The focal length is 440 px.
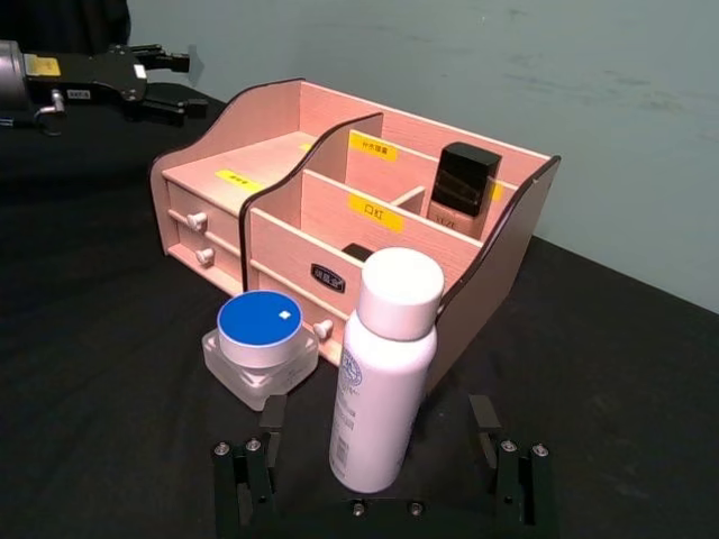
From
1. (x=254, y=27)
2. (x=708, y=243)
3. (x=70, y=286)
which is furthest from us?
(x=254, y=27)

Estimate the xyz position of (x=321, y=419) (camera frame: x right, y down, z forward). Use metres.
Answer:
(-0.023, 0.098, 0.290)

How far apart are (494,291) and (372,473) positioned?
0.180m

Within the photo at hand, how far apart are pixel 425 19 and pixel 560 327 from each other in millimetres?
386

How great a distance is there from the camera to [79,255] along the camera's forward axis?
15.82 inches

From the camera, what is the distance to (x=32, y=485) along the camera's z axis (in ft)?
0.775

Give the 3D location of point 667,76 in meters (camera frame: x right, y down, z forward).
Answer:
(0.283, -0.176, 0.398)

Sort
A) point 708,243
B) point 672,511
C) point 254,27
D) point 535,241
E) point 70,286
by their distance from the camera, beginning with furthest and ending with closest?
point 254,27
point 535,241
point 708,243
point 70,286
point 672,511

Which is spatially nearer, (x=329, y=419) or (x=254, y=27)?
(x=329, y=419)

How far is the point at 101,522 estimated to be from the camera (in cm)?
22.5

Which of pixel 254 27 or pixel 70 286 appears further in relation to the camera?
pixel 254 27

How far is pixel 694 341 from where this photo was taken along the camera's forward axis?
0.390 meters

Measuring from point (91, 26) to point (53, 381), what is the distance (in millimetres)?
892

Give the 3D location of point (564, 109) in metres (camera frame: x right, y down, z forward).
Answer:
(0.219, -0.170, 0.464)

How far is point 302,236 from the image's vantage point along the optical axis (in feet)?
0.994

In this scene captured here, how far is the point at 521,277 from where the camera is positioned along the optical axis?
44.6 cm

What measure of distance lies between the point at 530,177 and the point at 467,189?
0.042 m

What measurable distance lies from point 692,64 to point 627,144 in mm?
80

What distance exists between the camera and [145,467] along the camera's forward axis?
25.0 cm

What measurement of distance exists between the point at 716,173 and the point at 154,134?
693 millimetres

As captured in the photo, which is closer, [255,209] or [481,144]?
[255,209]

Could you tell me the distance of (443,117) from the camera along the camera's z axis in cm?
55.7

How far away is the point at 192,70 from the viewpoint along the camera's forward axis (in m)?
0.859
